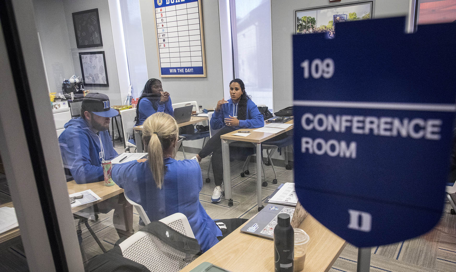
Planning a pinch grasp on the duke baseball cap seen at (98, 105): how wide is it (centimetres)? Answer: approx. 15.1 centimetres
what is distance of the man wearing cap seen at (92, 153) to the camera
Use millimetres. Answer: approx. 2689 millimetres
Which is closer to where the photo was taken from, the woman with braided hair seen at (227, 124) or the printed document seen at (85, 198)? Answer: the printed document
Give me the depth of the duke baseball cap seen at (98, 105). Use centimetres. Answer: approx. 262.4 centimetres
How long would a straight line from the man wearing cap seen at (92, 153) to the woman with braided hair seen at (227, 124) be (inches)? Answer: approx. 71.8 inches
